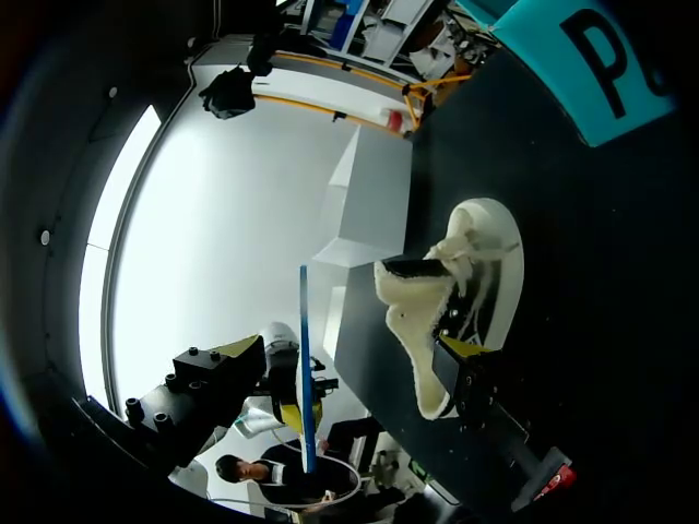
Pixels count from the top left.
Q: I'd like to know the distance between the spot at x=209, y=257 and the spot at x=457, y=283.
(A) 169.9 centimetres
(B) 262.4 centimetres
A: A
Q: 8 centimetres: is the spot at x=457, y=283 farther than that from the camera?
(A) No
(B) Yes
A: B
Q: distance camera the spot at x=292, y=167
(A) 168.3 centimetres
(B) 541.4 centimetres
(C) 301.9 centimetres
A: A
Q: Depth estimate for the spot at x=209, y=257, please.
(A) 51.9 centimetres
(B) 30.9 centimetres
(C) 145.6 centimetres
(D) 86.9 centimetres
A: C
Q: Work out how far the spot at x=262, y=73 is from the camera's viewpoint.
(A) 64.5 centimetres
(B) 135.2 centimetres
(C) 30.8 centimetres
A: B
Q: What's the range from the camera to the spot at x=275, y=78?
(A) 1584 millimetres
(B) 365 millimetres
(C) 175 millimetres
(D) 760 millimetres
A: A
